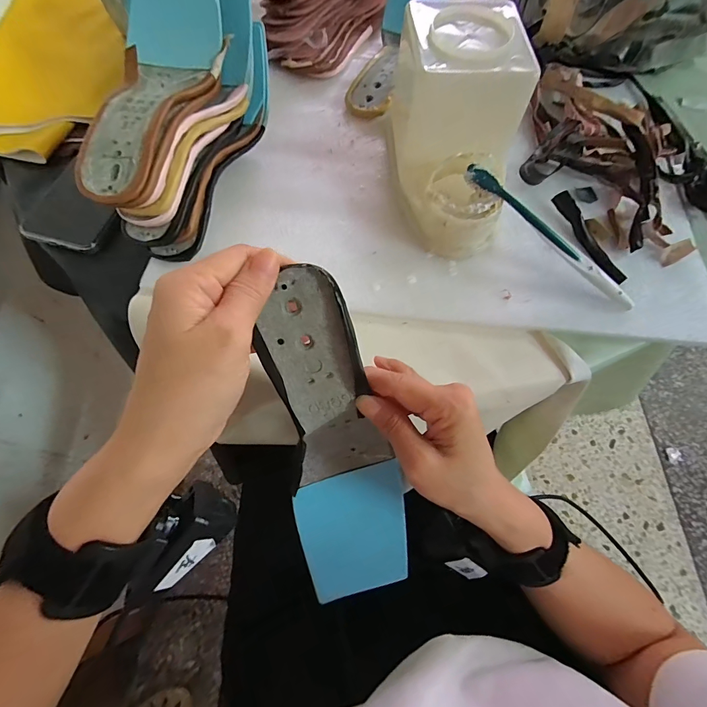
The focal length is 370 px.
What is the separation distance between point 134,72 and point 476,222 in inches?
12.98

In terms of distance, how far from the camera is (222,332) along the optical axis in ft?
0.530

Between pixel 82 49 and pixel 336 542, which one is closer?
pixel 336 542

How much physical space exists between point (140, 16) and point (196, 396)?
0.362 meters

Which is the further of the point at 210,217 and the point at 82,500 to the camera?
the point at 210,217

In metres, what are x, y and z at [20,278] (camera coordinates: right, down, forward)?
(-0.439, -0.098, 0.485)

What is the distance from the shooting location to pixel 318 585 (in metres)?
0.280

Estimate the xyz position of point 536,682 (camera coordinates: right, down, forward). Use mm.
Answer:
(105, 189, 211)

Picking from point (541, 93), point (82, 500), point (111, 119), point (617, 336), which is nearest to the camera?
point (82, 500)

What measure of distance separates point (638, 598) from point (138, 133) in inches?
20.29

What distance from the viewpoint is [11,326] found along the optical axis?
0.476m

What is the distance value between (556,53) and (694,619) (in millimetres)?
1169

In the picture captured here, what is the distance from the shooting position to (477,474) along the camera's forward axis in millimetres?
217

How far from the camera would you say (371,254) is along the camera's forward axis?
349mm

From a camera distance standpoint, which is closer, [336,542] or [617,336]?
[336,542]

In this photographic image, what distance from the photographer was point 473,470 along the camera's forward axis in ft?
0.711

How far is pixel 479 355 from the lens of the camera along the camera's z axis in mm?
317

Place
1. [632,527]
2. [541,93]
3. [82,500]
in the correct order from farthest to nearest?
1. [632,527]
2. [541,93]
3. [82,500]

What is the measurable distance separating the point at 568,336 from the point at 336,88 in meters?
0.396

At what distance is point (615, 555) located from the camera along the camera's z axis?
0.875m

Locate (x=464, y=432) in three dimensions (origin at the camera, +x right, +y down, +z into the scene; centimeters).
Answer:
(6.4, 4.6, 21.3)

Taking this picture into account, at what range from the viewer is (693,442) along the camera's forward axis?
984mm

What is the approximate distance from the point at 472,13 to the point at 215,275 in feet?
1.098
